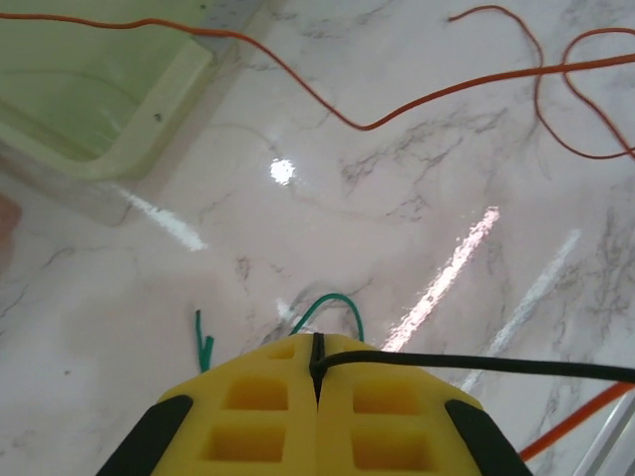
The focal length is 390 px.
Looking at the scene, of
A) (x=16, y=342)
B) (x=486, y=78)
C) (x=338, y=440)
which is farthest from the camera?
(x=486, y=78)

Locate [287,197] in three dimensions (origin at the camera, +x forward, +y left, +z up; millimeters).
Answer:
(231, 18, 24)

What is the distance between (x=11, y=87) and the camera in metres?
0.20

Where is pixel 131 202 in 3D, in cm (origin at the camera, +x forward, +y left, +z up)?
(21.3, 10.2, 1.9)

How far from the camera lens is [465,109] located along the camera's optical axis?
0.26m

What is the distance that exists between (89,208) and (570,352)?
32.4 cm

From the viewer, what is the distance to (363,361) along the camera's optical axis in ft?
0.25

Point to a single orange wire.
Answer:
(417, 102)

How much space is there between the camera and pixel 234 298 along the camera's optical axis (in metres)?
0.23

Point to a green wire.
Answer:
(333, 297)

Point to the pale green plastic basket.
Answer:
(117, 128)

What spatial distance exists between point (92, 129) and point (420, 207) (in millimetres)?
194

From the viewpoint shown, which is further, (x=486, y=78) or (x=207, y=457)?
(x=486, y=78)

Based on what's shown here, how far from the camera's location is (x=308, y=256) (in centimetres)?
23.4

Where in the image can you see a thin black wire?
(478,367)

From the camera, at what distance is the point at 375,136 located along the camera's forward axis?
0.24 meters

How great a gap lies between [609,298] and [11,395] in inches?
15.04

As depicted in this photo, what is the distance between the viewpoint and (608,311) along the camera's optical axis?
0.926ft

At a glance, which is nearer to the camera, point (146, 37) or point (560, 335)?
point (146, 37)

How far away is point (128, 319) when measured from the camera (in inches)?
8.38

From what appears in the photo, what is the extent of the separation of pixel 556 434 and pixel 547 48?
269 mm
